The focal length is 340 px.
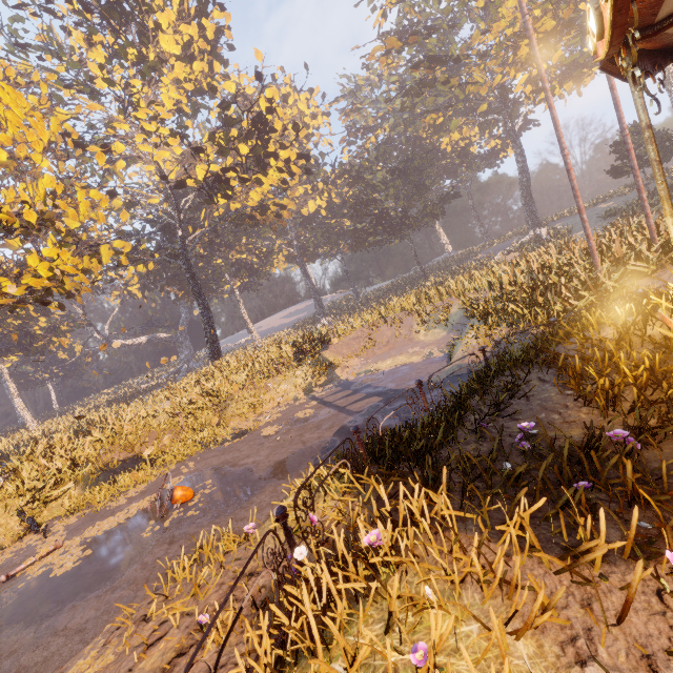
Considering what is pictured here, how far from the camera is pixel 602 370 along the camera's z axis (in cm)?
502

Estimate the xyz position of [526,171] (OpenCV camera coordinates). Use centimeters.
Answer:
(2145, -1860, 3803)

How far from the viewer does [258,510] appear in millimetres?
6824

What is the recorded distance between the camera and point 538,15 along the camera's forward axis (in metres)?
28.8

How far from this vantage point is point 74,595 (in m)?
6.09

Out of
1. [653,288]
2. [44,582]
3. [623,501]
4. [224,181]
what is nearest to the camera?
[623,501]

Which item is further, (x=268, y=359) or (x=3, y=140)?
(x=268, y=359)

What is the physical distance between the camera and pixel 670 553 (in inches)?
84.7

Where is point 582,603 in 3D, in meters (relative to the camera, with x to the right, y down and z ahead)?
(1.60, 1.74, 2.19)

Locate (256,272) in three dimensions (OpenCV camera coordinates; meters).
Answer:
(-11.49, -9.09, 48.06)

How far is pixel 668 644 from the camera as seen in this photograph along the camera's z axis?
76.2 inches

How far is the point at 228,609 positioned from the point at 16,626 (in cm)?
491

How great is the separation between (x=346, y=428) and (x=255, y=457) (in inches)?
112

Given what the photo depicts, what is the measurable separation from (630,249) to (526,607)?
1365 cm

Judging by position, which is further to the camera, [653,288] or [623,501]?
[653,288]

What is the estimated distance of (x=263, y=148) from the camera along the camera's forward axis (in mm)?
24719

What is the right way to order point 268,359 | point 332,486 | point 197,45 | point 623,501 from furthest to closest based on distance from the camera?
point 197,45 > point 268,359 > point 332,486 > point 623,501

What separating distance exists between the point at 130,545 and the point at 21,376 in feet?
244

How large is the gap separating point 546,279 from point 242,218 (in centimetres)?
2684

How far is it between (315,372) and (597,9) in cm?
1533

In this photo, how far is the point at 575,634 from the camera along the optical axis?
2.03 m

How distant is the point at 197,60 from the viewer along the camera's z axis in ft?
96.8

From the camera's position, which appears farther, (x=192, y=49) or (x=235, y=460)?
(x=192, y=49)
